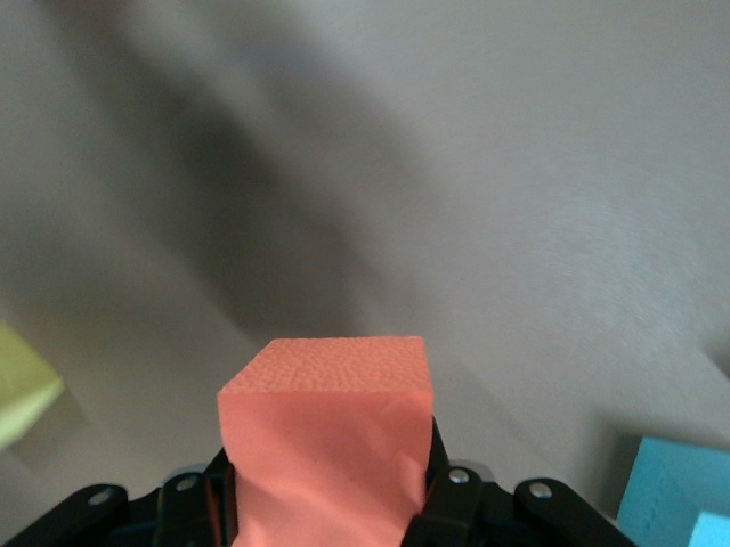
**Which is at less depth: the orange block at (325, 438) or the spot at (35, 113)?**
The orange block at (325, 438).

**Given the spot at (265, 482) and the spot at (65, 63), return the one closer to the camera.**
The spot at (265, 482).

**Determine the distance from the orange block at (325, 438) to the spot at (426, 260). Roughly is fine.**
142 mm.

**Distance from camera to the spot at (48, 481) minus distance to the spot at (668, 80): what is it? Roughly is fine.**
118 mm.

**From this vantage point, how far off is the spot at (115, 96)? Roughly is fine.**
255 mm.

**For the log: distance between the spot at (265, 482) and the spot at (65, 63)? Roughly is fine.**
272 mm.

